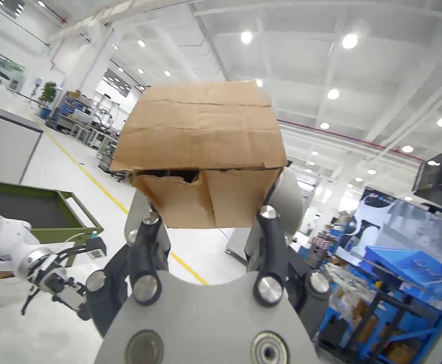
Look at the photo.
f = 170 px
Calculate the distance from the spot at pixel <181, 183> to the potted green plant @ <47, 89>.
Roughly 7.76 m.
camera to the potted green plant @ <47, 89> distance pls
5.05 m.
Say the depth of the spot at pixel <83, 92>.
The spot at pixel <83, 92> sits about 4.89 m away.
How much larger is the depth of the spot at pixel <372, 41> than that of the spot at pixel <198, 159>?
Approximately 2.35 m.
What's the camera's distance to the spot at pixel <86, 194>?
Maybe 2.74 m.
how far is it the spot at pixel <86, 194> to the spot at pixel <83, 92>
Just about 4.03 m.
